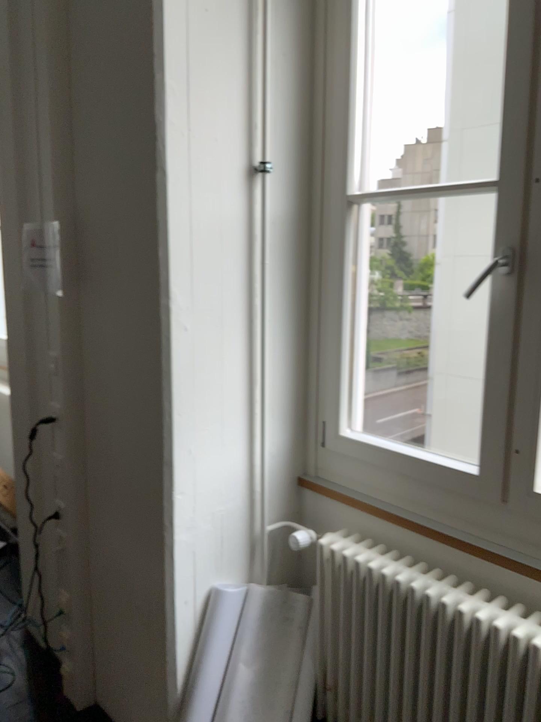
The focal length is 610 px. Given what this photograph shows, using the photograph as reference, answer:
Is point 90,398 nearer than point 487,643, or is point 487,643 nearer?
point 487,643

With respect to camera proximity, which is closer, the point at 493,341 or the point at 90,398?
the point at 493,341

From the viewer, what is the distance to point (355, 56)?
1.84 metres

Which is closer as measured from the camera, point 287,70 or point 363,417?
point 287,70

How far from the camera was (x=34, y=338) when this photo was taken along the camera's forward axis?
7.90 feet

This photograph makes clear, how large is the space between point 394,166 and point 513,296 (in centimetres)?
86

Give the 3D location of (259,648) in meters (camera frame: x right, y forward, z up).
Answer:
(-0.03, 1.84, -0.90)

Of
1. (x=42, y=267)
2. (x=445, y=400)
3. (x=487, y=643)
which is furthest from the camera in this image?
(x=445, y=400)

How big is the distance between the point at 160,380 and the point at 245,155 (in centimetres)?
67

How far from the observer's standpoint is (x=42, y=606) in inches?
102

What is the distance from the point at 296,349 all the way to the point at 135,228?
2.01 ft

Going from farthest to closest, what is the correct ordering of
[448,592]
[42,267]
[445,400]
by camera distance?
[445,400]
[42,267]
[448,592]

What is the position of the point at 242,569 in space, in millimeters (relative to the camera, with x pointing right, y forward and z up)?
(-85, 1901, -678)

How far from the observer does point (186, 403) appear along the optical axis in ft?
5.52

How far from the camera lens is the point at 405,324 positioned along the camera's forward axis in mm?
2309

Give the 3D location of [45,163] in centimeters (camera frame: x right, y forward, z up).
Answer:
(-80, 215, 67)

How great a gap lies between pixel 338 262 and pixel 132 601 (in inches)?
50.3

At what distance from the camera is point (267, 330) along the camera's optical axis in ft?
6.02

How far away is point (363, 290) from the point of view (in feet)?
6.70

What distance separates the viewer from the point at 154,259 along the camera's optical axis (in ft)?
5.41

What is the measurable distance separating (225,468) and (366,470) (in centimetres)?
44

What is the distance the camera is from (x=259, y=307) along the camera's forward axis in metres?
1.80

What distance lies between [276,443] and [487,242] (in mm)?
865
